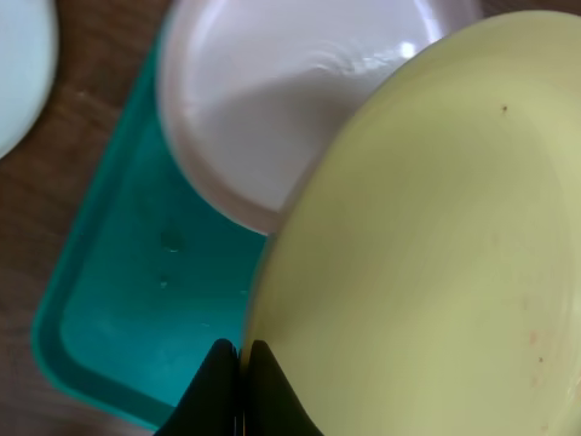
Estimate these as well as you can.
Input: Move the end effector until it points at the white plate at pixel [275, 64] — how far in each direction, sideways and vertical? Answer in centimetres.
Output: right: 2.2 / up: 5.1
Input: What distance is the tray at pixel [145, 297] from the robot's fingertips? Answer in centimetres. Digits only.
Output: 20.0
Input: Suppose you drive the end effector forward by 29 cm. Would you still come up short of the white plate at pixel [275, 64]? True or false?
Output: false
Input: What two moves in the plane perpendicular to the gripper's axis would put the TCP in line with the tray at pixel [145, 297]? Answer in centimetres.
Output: left: 6.8 / down: 10.2
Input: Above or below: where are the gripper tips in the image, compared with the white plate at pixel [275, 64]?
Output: below
